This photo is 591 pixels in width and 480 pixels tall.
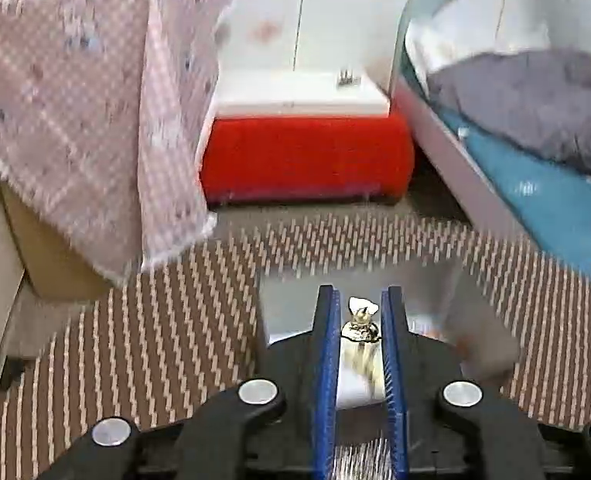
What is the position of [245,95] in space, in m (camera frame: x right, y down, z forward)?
(-0.162, -0.446, 1.449)

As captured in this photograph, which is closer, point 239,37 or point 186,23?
point 186,23

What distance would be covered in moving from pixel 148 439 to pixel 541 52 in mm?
1747

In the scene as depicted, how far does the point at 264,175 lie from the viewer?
151.4cm

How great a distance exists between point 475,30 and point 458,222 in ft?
2.47

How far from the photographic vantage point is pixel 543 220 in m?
0.96

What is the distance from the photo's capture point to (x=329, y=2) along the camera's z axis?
152.4 centimetres

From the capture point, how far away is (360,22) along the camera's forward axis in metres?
1.58

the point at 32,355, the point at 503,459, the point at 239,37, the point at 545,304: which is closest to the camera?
the point at 503,459

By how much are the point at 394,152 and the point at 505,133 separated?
411 millimetres

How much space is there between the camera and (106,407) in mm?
285

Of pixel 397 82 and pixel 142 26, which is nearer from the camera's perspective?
pixel 142 26

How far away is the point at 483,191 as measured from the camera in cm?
114.2

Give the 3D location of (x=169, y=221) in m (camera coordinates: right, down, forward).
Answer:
(-0.263, -0.034, 0.973)

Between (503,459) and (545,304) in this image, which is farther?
(545,304)

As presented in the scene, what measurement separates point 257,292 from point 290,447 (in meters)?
0.21

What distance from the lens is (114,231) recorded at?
3.442 feet

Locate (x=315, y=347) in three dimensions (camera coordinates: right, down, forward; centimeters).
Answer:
(0.4, 2.2, 9.6)

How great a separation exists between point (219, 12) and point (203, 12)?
12.1cm

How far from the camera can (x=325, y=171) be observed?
1.54 meters

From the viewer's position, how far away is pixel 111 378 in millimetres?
303

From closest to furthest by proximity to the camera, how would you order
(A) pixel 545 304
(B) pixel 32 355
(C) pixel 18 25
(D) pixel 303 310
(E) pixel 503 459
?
(E) pixel 503 459 → (D) pixel 303 310 → (A) pixel 545 304 → (C) pixel 18 25 → (B) pixel 32 355

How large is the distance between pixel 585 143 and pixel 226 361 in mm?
1142
